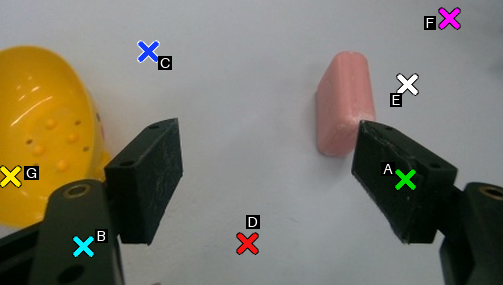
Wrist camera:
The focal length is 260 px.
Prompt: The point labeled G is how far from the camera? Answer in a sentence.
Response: The camera is separated from the point labeled G by 15.9 cm.

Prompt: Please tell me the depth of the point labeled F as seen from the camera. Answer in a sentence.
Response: In this image, the depth of the point labeled F is roughly 34.2 cm.

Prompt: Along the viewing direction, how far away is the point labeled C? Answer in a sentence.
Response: The point labeled C appears at a camera distance of 25.6 cm.

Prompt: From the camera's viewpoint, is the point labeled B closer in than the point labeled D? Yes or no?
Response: yes

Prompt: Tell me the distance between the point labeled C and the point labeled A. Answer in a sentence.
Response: As the crow flies, the point labeled C to the point labeled A is 25.4 cm.

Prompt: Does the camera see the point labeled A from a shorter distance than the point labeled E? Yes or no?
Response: yes

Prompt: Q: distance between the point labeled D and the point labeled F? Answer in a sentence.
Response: In the real scene, the point labeled D and the point labeled F are separated by 39.3 cm, point to point.

